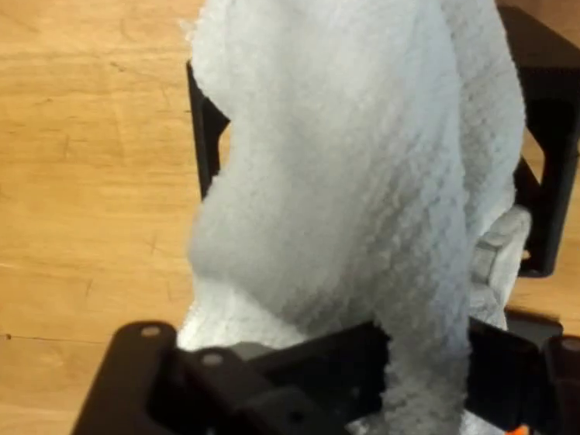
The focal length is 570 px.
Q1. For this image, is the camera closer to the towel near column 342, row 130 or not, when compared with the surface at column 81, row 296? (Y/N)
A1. Y

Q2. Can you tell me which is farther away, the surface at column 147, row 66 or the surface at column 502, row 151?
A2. The surface at column 147, row 66, I'd say.

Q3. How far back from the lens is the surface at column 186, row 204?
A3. It's about 14.9 inches away.

